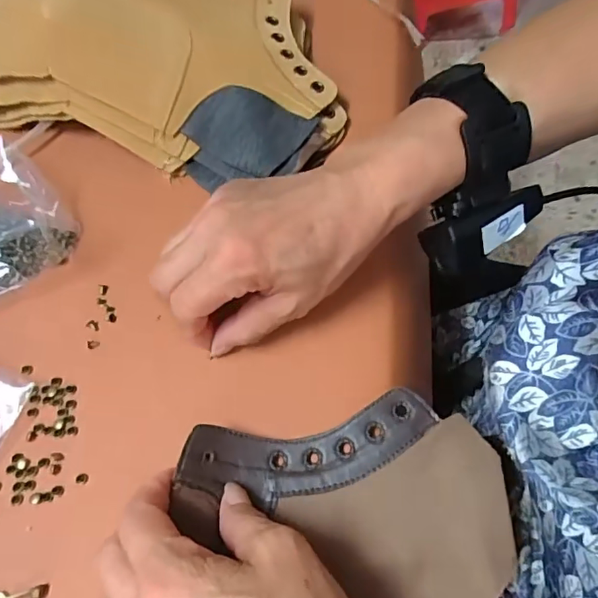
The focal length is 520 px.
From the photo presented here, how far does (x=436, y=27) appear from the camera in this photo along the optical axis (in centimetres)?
147.1

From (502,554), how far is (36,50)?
1.273 feet

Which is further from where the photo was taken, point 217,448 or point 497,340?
point 217,448

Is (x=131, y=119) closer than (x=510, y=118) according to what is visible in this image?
No

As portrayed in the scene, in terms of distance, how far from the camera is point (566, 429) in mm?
202

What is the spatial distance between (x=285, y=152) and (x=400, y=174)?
105mm

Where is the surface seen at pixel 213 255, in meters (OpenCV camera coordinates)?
(-0.038, -0.019, 0.238)

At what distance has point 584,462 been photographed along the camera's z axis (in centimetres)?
19.7

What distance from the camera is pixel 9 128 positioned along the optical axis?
1.307 ft

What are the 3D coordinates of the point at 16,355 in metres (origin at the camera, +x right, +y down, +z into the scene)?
(-0.162, 0.034, 0.305)

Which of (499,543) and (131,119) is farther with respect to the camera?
(131,119)

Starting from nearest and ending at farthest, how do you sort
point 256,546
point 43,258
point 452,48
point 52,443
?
point 256,546, point 52,443, point 43,258, point 452,48

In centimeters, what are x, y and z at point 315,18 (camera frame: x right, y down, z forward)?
(1.5, -23.4, 46.4)

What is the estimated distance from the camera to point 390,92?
21.38 inches

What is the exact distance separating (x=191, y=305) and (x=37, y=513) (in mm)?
131

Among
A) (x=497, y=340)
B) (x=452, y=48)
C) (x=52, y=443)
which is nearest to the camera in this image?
(x=497, y=340)

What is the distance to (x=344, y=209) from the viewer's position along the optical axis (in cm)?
25.0

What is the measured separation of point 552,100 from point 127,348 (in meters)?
0.26

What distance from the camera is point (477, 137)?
259 millimetres

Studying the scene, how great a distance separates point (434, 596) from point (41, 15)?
1.276 ft

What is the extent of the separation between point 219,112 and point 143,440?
21.1cm

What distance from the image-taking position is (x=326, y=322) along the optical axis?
294mm

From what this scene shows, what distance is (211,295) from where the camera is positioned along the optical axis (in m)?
0.25
